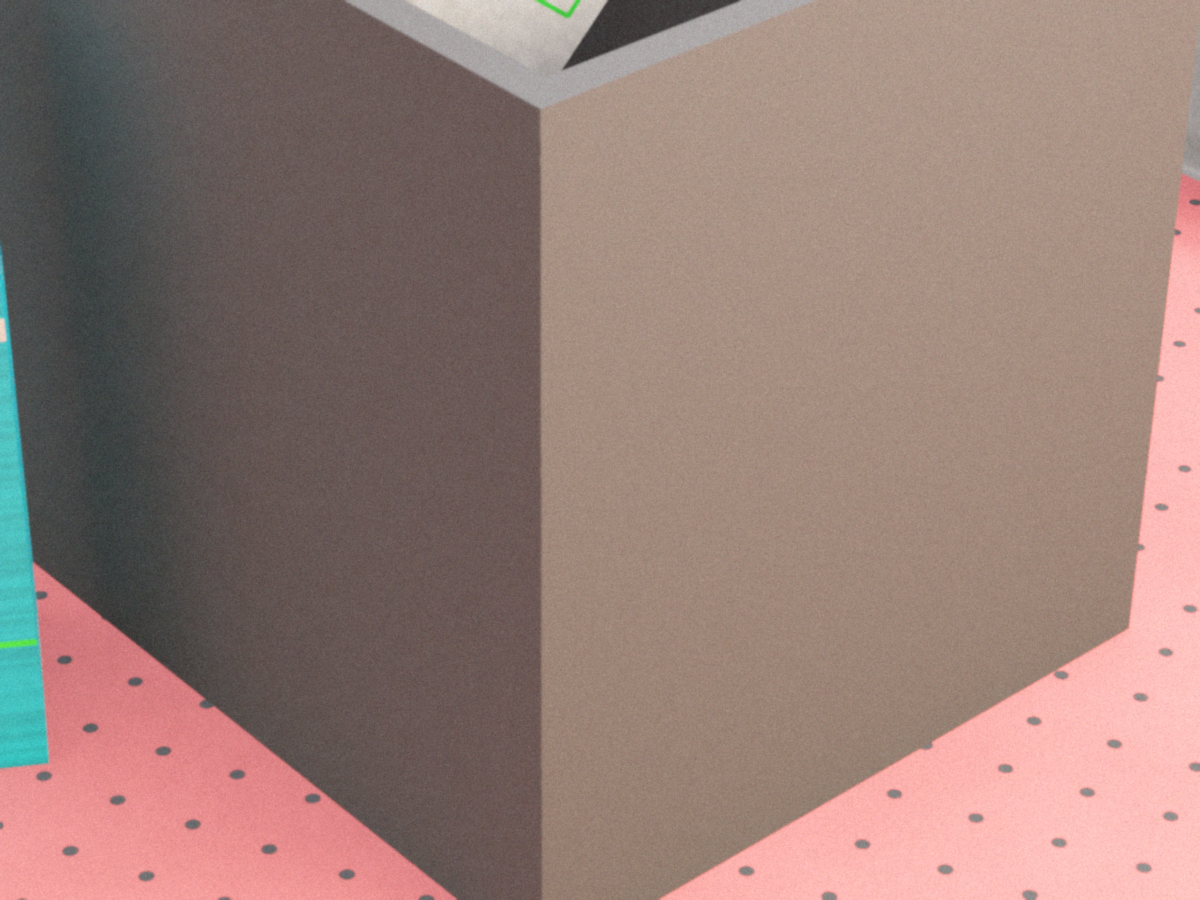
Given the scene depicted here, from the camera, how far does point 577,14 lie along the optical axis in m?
0.805

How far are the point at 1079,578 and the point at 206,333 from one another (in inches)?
9.10

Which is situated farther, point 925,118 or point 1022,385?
point 1022,385

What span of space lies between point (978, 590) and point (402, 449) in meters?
0.166

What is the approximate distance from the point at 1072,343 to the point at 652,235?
0.518 feet

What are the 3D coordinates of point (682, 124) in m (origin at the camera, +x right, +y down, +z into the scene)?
(0.017, -0.065, 0.691)

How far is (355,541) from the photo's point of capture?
0.777m

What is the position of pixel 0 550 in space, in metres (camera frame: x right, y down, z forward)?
(-0.141, 0.024, 0.805)

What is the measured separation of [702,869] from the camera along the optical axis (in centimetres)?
80.9

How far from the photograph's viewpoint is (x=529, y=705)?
2.445ft

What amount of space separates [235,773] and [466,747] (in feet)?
0.297

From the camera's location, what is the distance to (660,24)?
93.6 cm

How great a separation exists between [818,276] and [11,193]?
220 mm

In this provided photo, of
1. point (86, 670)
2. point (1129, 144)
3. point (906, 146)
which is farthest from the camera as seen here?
point (86, 670)

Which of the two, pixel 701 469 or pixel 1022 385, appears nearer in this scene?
pixel 701 469

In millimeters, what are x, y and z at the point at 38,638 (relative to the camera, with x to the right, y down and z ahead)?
(-140, 47, 857)

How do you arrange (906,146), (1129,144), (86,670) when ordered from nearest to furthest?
(906,146) < (1129,144) < (86,670)

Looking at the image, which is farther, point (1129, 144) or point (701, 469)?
point (1129, 144)

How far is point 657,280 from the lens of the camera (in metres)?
0.707

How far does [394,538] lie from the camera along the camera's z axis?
2.505 feet

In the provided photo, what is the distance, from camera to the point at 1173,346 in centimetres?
101.0

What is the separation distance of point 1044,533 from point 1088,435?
2.7 cm

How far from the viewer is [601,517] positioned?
72.7 cm
